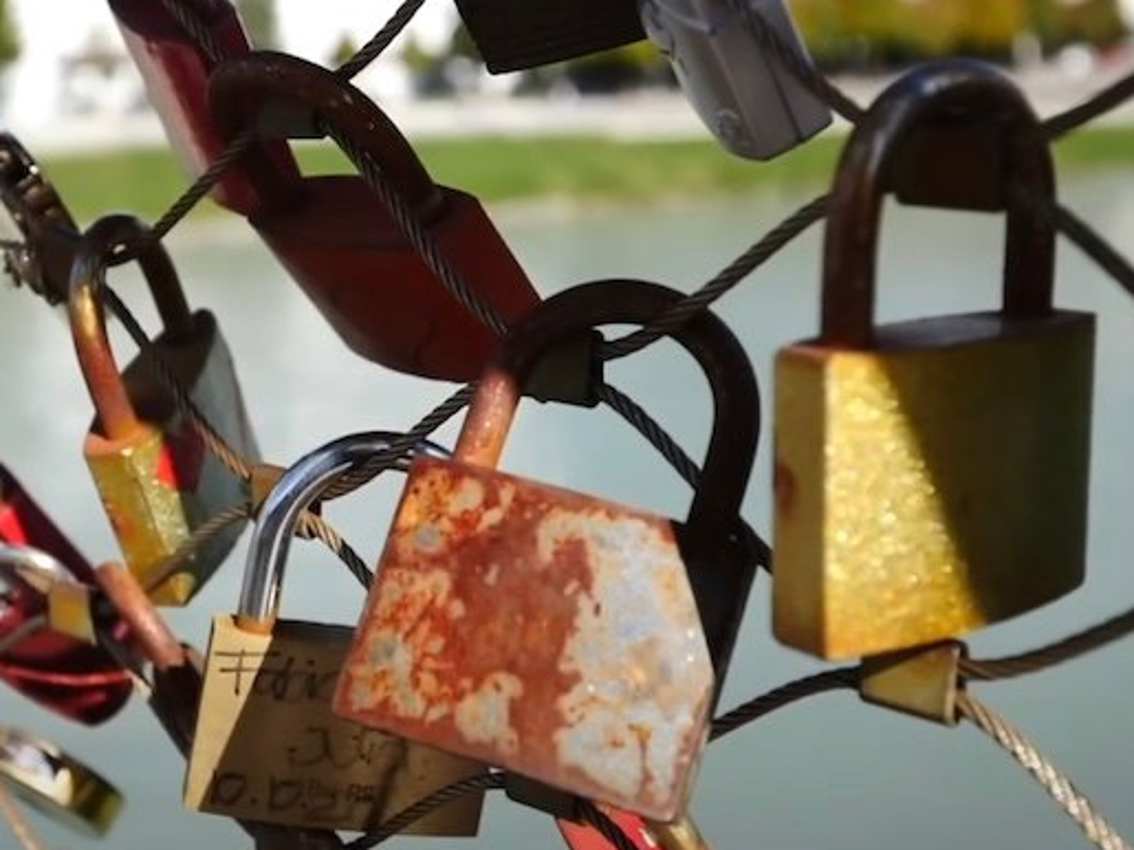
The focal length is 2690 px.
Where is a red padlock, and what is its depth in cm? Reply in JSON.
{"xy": [368, 232], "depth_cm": 42.5}
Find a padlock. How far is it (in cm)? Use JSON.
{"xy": [930, 415], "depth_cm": 36.3}
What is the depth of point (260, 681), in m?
0.421
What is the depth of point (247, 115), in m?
0.423
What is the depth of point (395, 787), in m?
0.434
